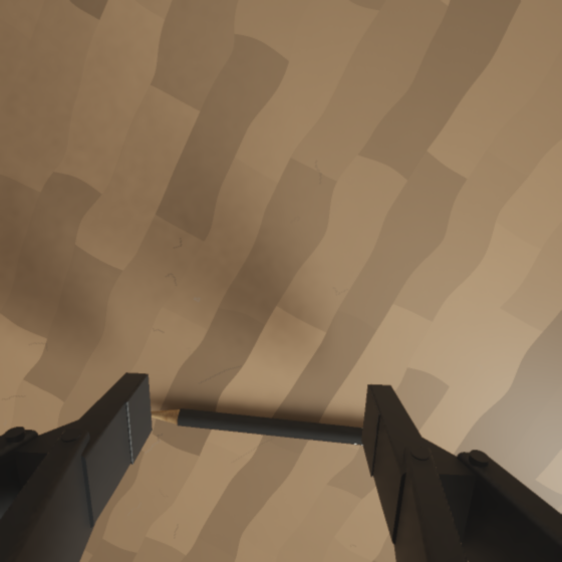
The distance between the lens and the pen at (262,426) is sixteen centimetres.
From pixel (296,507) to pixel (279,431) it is five centimetres.
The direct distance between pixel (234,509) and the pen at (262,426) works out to five centimetres.
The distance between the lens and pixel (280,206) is fourteen centimetres.
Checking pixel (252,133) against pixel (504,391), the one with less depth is pixel (252,133).
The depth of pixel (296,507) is seventeen centimetres.
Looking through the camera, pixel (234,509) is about seventeen centimetres away.
